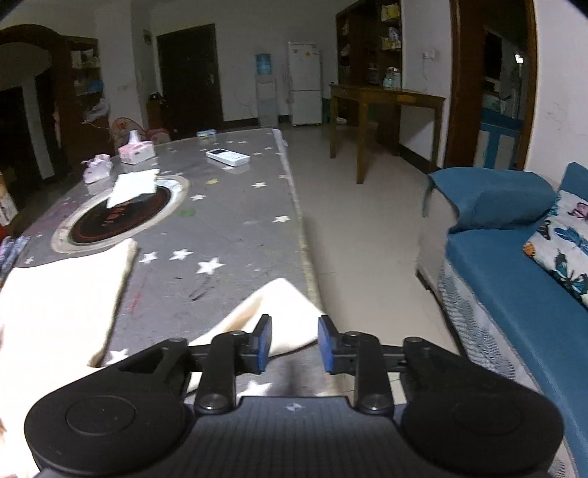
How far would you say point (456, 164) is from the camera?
2.007m

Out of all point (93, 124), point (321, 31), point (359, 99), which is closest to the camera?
point (359, 99)

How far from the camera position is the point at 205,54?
12.379 ft

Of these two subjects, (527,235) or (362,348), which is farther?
(527,235)

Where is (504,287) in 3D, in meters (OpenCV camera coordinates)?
(0.636, 0.136, 0.647)

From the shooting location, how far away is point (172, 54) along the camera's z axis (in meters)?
3.627

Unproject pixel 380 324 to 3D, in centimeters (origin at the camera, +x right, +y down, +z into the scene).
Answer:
(34.5, 33.6, 103.0)

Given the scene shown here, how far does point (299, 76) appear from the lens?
12.638 feet

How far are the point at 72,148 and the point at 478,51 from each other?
4597 mm

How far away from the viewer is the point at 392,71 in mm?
2188

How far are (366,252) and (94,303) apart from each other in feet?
4.396

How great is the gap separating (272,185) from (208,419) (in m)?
0.468

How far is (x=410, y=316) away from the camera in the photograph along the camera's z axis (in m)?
1.044

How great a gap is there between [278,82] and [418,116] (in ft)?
9.205

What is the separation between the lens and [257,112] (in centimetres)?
442.4

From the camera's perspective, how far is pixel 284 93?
4.259 m

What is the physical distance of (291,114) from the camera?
421.8 cm

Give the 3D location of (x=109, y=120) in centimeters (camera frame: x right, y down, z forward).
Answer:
(-279.6, -186.1, 325.3)

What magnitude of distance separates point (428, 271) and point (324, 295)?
1.558 ft

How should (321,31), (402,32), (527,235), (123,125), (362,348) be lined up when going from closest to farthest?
(362,348) → (527,235) → (402,32) → (123,125) → (321,31)

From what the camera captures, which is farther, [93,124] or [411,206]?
[93,124]

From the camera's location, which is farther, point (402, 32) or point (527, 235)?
point (402, 32)

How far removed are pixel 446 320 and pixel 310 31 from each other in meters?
4.755
